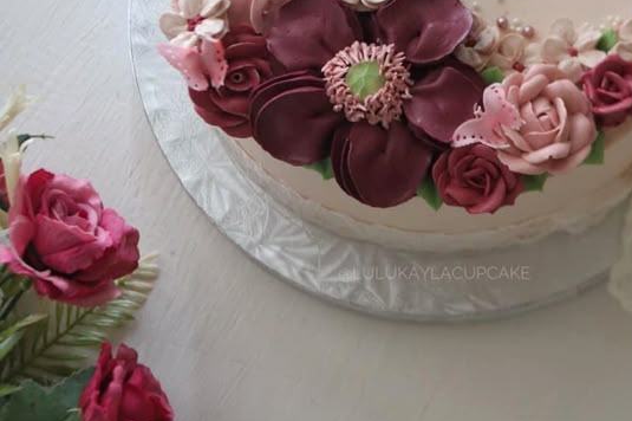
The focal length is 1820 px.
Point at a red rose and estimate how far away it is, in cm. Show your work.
Position in the image: (235, 83)
Opposite edges: (217, 127), (256, 33)
Span in the image = √((256 − 217)² + (127 − 33)²) = 102 px
Physical span ≈ 3.1 cm
Depth = focal length × physical span ÷ span in the image = 1820 × 3.1 ÷ 102 = 55.3 cm
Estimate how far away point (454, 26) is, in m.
0.56
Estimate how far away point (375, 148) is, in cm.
55.3
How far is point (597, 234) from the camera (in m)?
0.63
